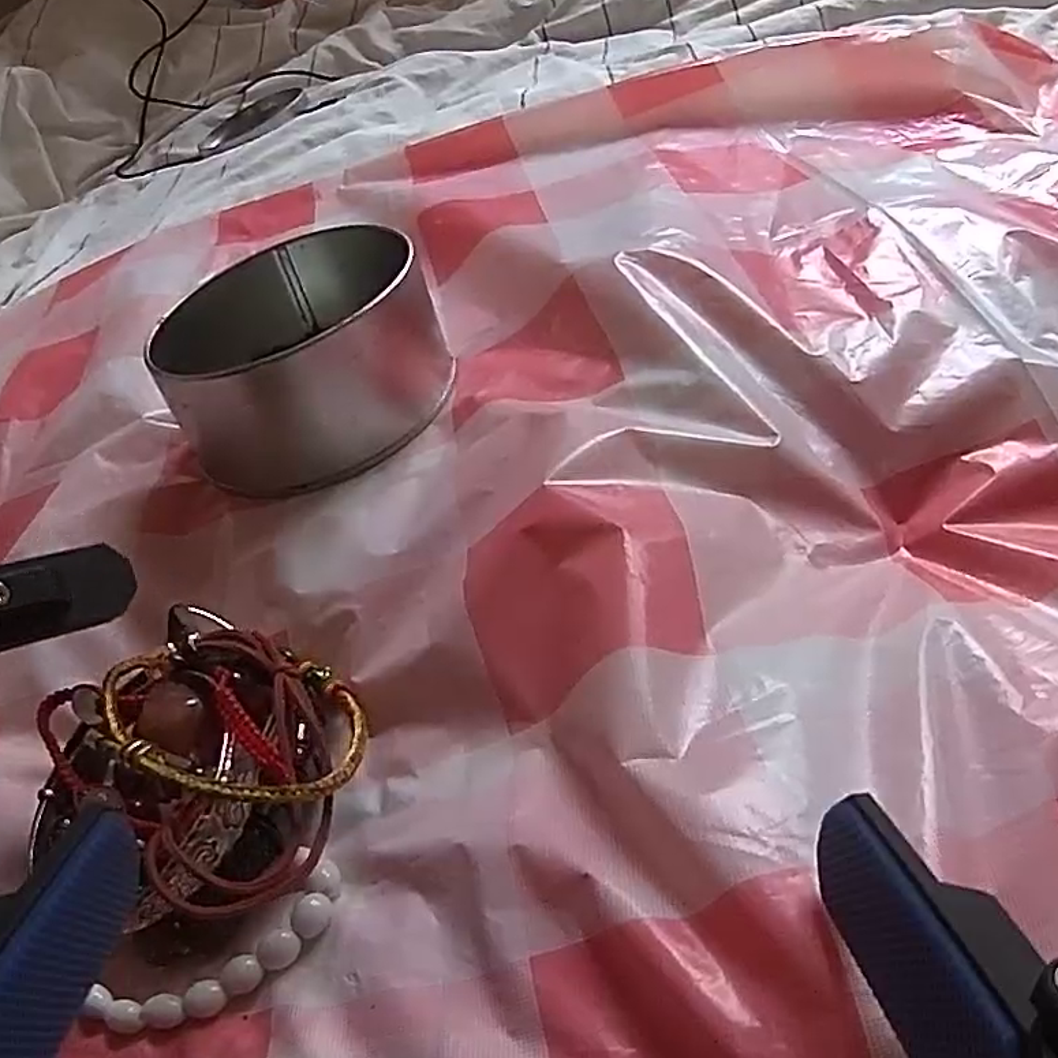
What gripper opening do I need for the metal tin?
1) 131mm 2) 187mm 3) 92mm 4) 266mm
3

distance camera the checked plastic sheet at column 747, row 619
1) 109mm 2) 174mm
2

